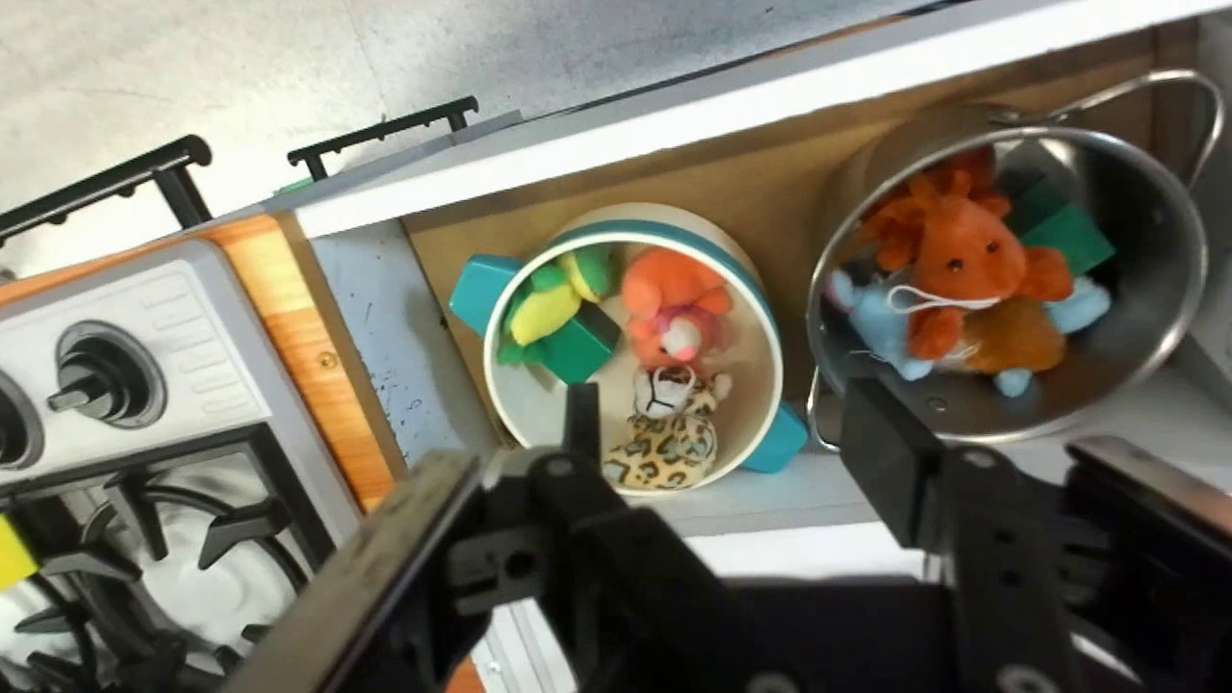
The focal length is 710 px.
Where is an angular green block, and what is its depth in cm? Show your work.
Location: (579, 347)
Edge pixels: (551, 371), (609, 317)
Size in pixels = √((609 − 551)² + (371 − 317)²) = 79 px
Real size ≈ 3.8 cm
Depth = focal length × real size ÷ size in pixels = 710 × 3.8 ÷ 79 = 34.2 cm
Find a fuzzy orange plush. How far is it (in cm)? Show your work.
Location: (674, 292)
Edge pixels: (629, 311), (728, 296)
Size in pixels = √((728 − 629)² + (311 − 296)²) = 100 px
Real size ≈ 4.4 cm
Depth = focal length × real size ÷ size in pixels = 710 × 4.4 ÷ 100 = 31.2 cm
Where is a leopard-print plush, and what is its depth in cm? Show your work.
Location: (665, 458)
Edge pixels: (628, 421), (717, 438)
Size in pixels = √((717 − 628)² + (438 − 421)²) = 91 px
Real size ≈ 4.3 cm
Depth = focal length × real size ÷ size in pixels = 710 × 4.3 ÷ 91 = 33.5 cm
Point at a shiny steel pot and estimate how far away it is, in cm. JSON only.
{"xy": [1131, 193], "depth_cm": 25.7}
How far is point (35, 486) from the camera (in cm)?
31.2
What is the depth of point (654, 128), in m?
0.241
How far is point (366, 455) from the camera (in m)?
0.299
